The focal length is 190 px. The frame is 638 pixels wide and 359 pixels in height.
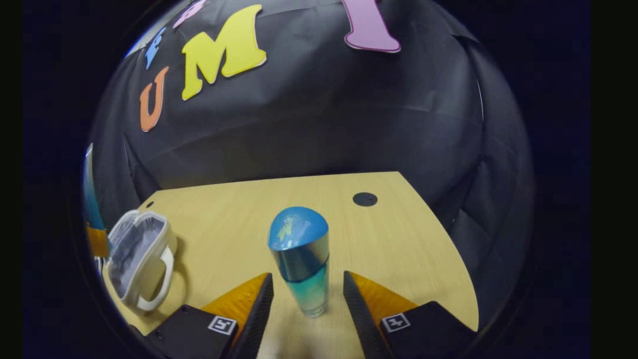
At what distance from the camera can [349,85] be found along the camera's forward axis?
439 mm

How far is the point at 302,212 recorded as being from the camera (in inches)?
4.37

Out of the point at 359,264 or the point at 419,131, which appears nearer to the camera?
the point at 359,264

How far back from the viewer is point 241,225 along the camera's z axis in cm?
37.7

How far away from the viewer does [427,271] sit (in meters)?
0.22

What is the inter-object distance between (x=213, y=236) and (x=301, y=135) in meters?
0.38

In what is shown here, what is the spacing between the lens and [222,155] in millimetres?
574

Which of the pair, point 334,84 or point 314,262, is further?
point 334,84

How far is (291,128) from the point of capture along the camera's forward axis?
51.5cm

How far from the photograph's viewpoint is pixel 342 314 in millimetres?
178

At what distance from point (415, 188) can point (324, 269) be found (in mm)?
600

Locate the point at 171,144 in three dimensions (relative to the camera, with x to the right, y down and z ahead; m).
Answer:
(-0.574, -0.172, 0.554)

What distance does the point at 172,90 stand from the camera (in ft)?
1.52

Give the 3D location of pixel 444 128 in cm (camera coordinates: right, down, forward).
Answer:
(40.9, -19.8, 49.0)

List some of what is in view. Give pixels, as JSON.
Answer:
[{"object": "suitcase", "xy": [138, 257]}]

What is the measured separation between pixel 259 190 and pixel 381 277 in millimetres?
418

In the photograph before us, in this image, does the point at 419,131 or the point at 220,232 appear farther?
the point at 419,131

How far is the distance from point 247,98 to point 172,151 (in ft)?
1.33
